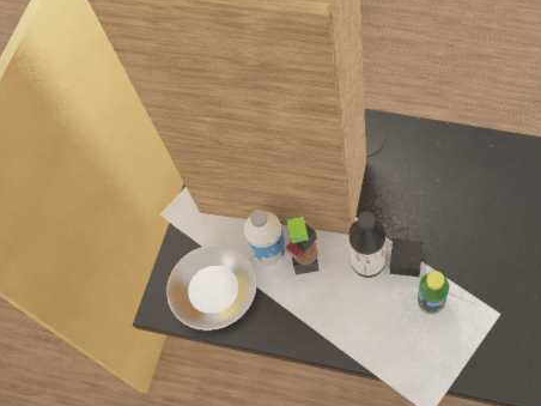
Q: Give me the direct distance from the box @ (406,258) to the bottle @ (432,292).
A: 0.1 meters
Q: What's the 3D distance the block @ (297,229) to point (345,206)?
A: 0.1 meters
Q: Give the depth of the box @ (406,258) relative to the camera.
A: 1.3 meters
